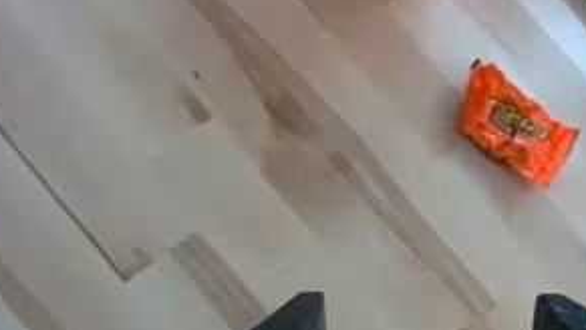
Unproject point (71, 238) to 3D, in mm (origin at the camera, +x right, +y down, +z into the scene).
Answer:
(-102, 35, 320)

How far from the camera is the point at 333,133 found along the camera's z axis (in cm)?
36.7

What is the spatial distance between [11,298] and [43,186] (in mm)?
55

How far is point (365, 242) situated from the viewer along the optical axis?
0.347 meters

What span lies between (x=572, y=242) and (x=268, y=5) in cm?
22.7

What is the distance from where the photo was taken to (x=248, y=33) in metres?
0.380

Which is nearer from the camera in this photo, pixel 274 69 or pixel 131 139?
pixel 131 139

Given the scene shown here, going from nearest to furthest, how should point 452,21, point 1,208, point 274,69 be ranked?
point 1,208
point 274,69
point 452,21

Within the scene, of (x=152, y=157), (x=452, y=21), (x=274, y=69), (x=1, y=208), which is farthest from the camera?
(x=452, y=21)

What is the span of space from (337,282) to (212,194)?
78 mm

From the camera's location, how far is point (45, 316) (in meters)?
0.305

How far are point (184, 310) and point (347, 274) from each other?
84 mm

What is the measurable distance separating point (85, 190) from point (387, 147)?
159 mm

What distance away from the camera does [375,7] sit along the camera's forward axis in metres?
0.405

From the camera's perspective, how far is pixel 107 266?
1.045 ft

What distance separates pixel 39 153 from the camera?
0.333 m

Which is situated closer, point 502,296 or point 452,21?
point 502,296

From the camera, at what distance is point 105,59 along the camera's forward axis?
358 millimetres

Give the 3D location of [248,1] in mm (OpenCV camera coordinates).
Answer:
(-23, -93, 388)

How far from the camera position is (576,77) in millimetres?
417

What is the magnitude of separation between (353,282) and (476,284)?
7.1cm

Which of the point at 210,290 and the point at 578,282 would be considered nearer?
the point at 210,290

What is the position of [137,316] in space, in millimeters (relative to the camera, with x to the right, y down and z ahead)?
(-71, 71, 312)
